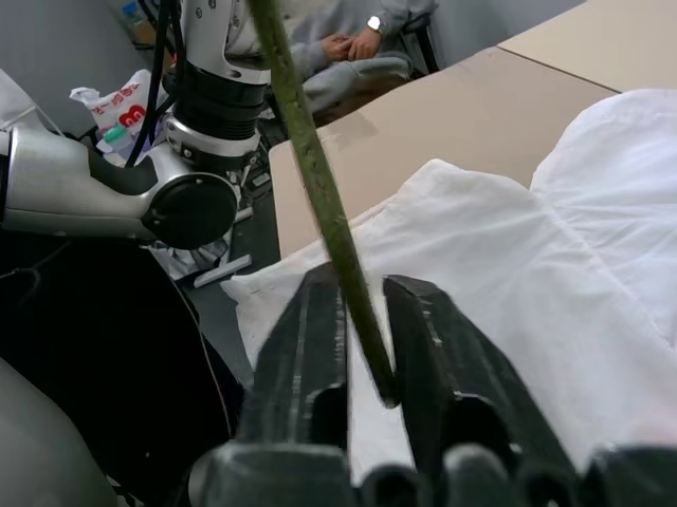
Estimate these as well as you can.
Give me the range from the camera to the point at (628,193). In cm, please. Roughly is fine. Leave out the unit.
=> 29
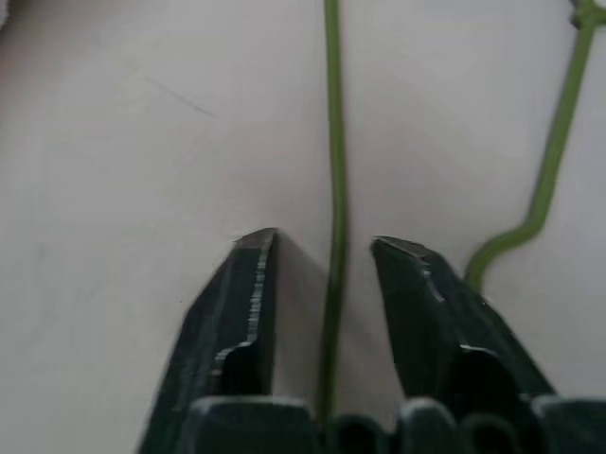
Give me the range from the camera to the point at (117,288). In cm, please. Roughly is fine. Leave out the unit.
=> 10
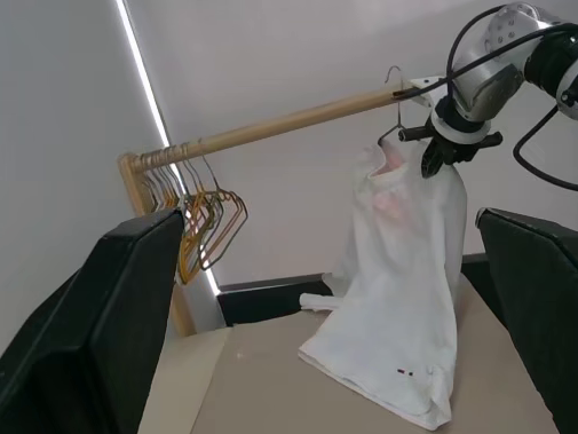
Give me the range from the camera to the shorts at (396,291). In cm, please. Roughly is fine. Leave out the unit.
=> 62
